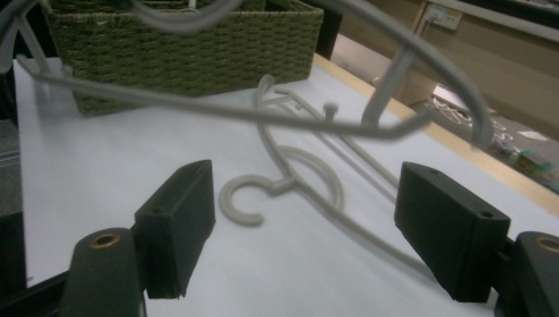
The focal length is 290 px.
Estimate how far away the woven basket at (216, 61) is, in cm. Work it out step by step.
Real size ≈ 37.2 cm
Edge pixels: (57, 48), (314, 48)
Apparent size = 314 - 57 = 257 px
Distance = focal length * real size / apparent size = 290 * 37.2 / 257 = 42.0 cm
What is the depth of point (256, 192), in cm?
30.7
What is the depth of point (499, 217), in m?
0.067
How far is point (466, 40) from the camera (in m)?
1.395
